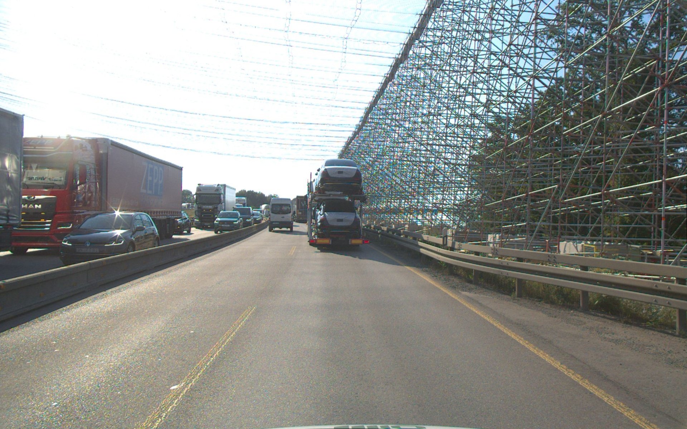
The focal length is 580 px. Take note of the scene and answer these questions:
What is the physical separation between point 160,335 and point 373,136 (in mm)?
66219

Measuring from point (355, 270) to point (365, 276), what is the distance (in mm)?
1454

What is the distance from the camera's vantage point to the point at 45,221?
60.9 ft

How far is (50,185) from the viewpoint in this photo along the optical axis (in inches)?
727

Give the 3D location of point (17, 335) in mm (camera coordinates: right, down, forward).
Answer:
(-4078, 1462, 7098)

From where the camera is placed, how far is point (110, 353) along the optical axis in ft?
20.3

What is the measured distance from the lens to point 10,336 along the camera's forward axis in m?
6.99

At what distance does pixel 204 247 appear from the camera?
22.2 meters

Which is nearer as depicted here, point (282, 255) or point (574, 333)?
point (574, 333)

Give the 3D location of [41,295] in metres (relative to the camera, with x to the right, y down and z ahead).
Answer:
(-4.65, 1.22, 8.74)

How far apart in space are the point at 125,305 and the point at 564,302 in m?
7.34

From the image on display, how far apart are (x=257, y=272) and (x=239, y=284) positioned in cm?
247

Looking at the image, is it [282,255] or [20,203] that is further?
[282,255]

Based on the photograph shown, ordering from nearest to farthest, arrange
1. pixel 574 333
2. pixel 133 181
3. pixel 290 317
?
1. pixel 574 333
2. pixel 290 317
3. pixel 133 181

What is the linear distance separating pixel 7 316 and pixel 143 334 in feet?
6.79

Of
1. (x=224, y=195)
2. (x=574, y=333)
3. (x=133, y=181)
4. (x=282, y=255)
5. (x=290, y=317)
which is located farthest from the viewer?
(x=224, y=195)

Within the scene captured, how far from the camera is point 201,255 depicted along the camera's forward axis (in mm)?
19901

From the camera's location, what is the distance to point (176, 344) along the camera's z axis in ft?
21.9

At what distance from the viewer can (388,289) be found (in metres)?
12.0

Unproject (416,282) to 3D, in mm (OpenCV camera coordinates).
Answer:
(1555, 1572, 13369)

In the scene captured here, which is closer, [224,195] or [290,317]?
[290,317]

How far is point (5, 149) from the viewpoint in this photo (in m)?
15.2

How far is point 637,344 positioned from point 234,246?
69.4 feet
